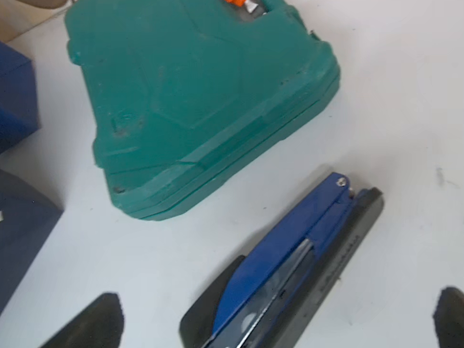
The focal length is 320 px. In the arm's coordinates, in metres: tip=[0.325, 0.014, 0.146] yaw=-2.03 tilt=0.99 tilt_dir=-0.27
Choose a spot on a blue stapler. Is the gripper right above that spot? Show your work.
Blue stapler: at (246, 321)
Spot straight below the gripper: (330, 315)
Error right in the image: about -0.045 m
Error up in the image: about -0.003 m
Image right, in the arm's axes = (cos(yaw), sin(yaw)) = (cos(-2.03), sin(-2.03)) = (-0.443, -0.896)
Image up, in the arm's axes = (-sin(yaw), cos(yaw)) = (0.896, -0.443)
Move = error right * image right + error up * image up = -0.045 * (-0.443, -0.896) + (-0.003) * (0.896, -0.443) = (0.017, 0.042) m
Target = tip + move = (0.325, 0.014) + (0.017, 0.042) = (0.342, 0.056) m
Length of the move = sqrt(0.017^2 + 0.042^2) = 0.045 m
Lined up (within 0.02 m)? 0.045 >= 0.02, so no
